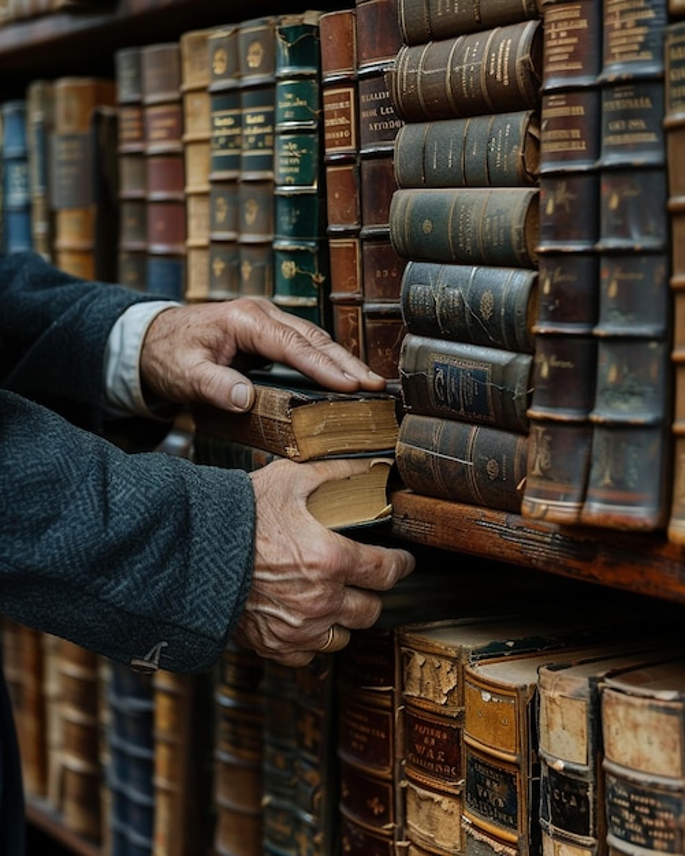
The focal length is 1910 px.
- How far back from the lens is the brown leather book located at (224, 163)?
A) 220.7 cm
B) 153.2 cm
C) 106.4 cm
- B
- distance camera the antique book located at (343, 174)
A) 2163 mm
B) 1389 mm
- B
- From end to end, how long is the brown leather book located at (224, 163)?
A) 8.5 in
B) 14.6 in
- A
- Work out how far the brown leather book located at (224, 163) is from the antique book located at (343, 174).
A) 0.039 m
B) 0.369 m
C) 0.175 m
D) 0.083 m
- C
